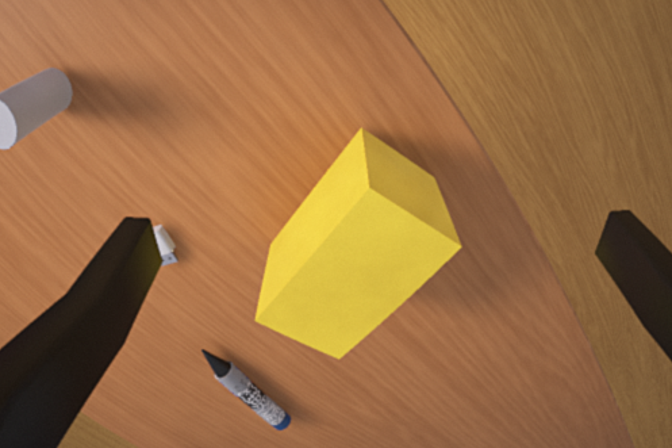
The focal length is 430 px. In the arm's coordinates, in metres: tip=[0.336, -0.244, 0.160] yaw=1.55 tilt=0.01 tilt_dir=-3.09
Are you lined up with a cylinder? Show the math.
Cylinder: pixel (25, 107)
Where the gripper would land: (359, 66)
Error right in the picture ≈ -0.168 m
Error up in the picture ≈ 0.003 m
Picture right, in the arm's axes = (cos(yaw), sin(yaw)) = (cos(1.55), sin(1.55)) = (0.021, 1.000)
Picture up, in the arm's axes = (-sin(yaw), cos(yaw)) = (-1.000, 0.021)
Move = error right × picture right + error up × picture up = -0.168 × (0.021, 1.000) + 0.003 × (-1.000, 0.021) = (-0.007, -0.168) m
New position = tip + move = (0.336, -0.244) + (-0.007, -0.168) = (0.329, -0.412) m
Distance to move = √((-0.007)² + (-0.168)²) = 0.168 m
Lined up (within 0.02 m)? 0.168 ≥ 0.02, so no
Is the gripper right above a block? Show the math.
Block: pixel (356, 248)
Where the gripper would land: (359, 66)
Error right in the picture ≈ -0.004 m
Error up in the picture ≈ -0.064 m
Picture right, in the arm's axes = (cos(yaw), sin(yaw)) = (cos(1.55), sin(1.55)) = (0.021, 1.000)
Picture up, in the arm's axes = (-sin(yaw), cos(yaw)) = (-1.000, 0.021)
Move = error right × picture right + error up × picture up = -0.004 × (0.021, 1.000) + (-0.064) × (-1.000, 0.021) = (0.064, -0.005) m
New position = tip + move = (0.336, -0.244) + (0.064, -0.005) = (0.400, -0.249) m
Distance to move = √(0.064² + (-0.005)²) = 0.064 m
Lined up (within 0.02 m)? 0.064 ≥ 0.02, so no
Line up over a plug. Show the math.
Plug: pixel (165, 245)
Where the gripper would land: (359, 66)
Error right in the picture ≈ -0.123 m
Error up in the picture ≈ -0.108 m
Picture right, in the arm's axes = (cos(yaw), sin(yaw)) = (cos(1.55), sin(1.55)) = (0.021, 1.000)
Picture up, in the arm's axes = (-sin(yaw), cos(yaw)) = (-1.000, 0.021)
Move = error right × picture right + error up × picture up = -0.123 × (0.021, 1.000) + (-0.108) × (-1.000, 0.021) = (0.105, -0.125) m
New position = tip + move = (0.336, -0.244) + (0.105, -0.125) = (0.441, -0.369) m
Distance to move = √(0.105² + (-0.125)²) = 0.163 m
Lined up before moving (within 0.02 m)? 0.163 ≥ 0.02, so no
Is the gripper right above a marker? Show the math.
Marker: pixel (248, 391)
Where the gripper would land: (359, 66)
Error right in the picture ≈ -0.088 m
Error up in the picture ≈ -0.254 m
Picture right, in the arm's axes = (cos(yaw), sin(yaw)) = (cos(1.55), sin(1.55)) = (0.021, 1.000)
Picture up, in the arm's axes = (-sin(yaw), cos(yaw)) = (-1.000, 0.021)
Move = error right × picture right + error up × picture up = -0.088 × (0.021, 1.000) + (-0.254) × (-1.000, 0.021) = (0.252, -0.093) m
New position = tip + move = (0.336, -0.244) + (0.252, -0.093) = (0.588, -0.337) m
Distance to move = √(0.252² + (-0.093)²) = 0.269 m
Lined up (within 0.02 m)? 0.269 ≥ 0.02, so no
